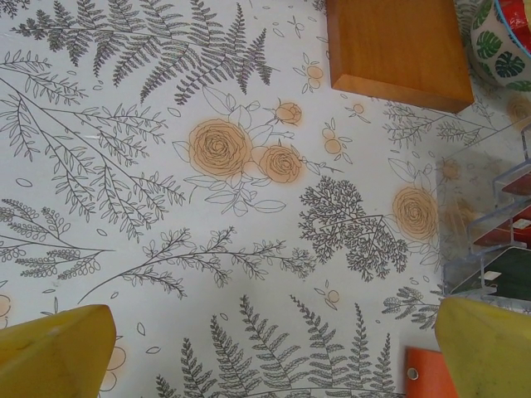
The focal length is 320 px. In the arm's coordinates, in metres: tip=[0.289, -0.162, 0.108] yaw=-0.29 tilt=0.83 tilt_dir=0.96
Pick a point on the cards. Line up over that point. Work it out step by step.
Cards: at (518, 274)
Going straight down, the gripper lands at: (220, 313)
Gap right in the image ≈ 0.184 m
Gap up in the image ≈ 0.020 m
Image right, in the arm's axes = (cos(yaw), sin(yaw)) = (cos(-0.29), sin(-0.29)) = (0.958, -0.286)
Image up, in the arm's axes = (-sin(yaw), cos(yaw)) = (0.286, 0.958)
Move = gap right × image right + gap up × image up = 0.184 × (0.958, -0.286) + 0.020 × (0.286, 0.958) = (0.182, -0.033) m
Goal = tip + move = (0.289, -0.162) + (0.182, -0.033) = (0.471, -0.195) m
Length of the move = √(0.182² + (-0.033)²) = 0.185 m
Lined up before the move (within 0.02 m)? 0.185 ≥ 0.02, so no
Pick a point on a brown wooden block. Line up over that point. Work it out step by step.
Brown wooden block: at (398, 50)
Going straight down, the gripper lands at: (220, 313)
Gap right in the image ≈ 0.129 m
Gap up in the image ≈ 0.192 m
Image right, in the arm's axes = (cos(yaw), sin(yaw)) = (cos(-0.29), sin(-0.29)) = (0.958, -0.286)
Image up, in the arm's axes = (-sin(yaw), cos(yaw)) = (0.286, 0.958)
Move = gap right × image right + gap up × image up = 0.129 × (0.958, -0.286) + 0.192 × (0.286, 0.958) = (0.178, 0.147) m
Goal = tip + move = (0.289, -0.162) + (0.178, 0.147) = (0.467, -0.015) m
Length of the move = √(0.178² + 0.147²) = 0.231 m
Lined up before the move (within 0.02 m)? 0.231 ≥ 0.02, so no
